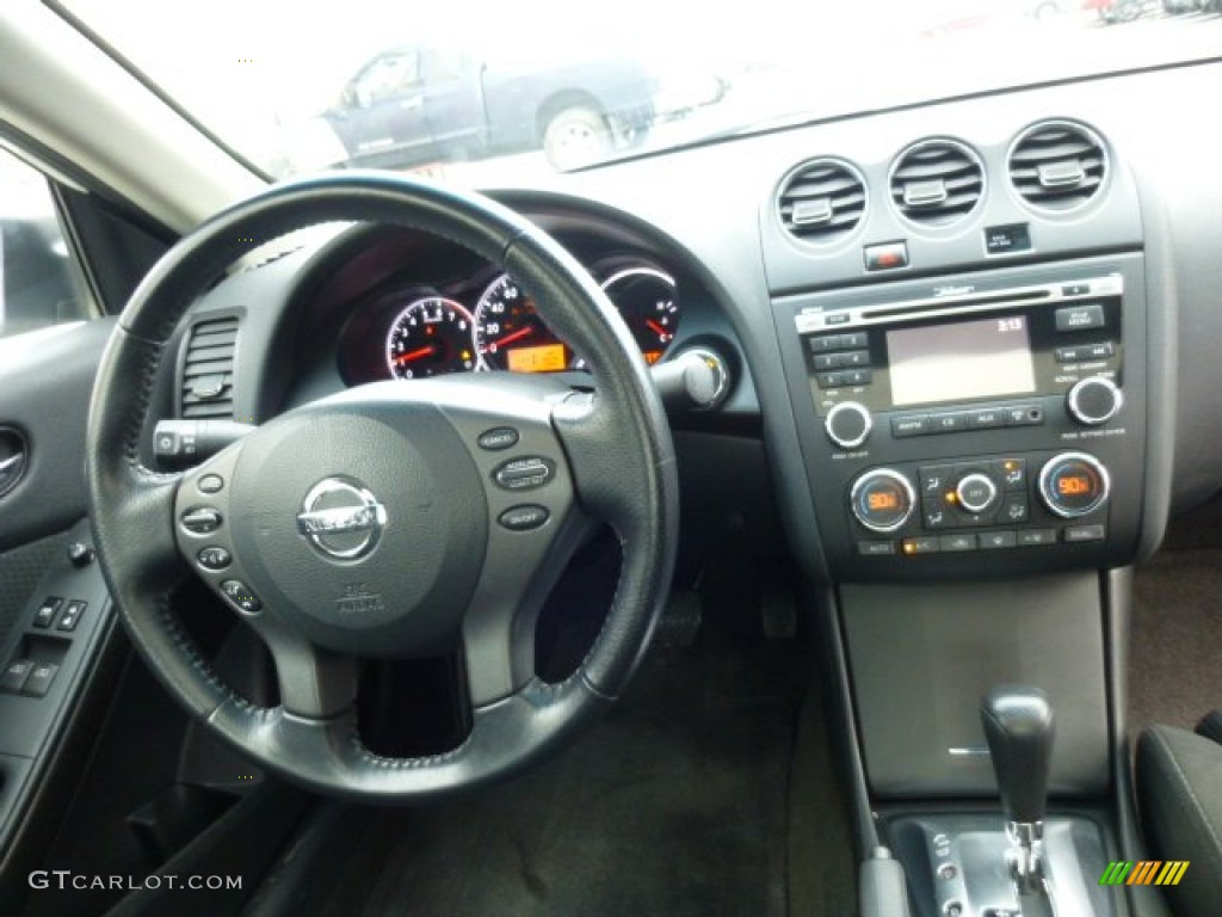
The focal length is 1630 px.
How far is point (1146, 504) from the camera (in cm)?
113.4
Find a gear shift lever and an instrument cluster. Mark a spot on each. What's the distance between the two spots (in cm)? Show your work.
Gear shift lever: pixel (1022, 768), depth ≈ 105.1 cm
Instrument cluster: pixel (494, 324), depth ≈ 133.0 cm
Gap in the image plane ≈ 47.4 cm
Depth gap = 133.0 − 105.1 = 27.9 cm
Distance = √(gap in the image plane² + depth gap²) = √(47.4² + 27.9²) = 55.0 cm
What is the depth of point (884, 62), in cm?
130.1
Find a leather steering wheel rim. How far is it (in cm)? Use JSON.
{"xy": [584, 431], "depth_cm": 101.1}
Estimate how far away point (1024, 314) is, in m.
1.109
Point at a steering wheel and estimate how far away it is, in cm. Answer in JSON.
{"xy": [390, 510], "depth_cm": 103.1}
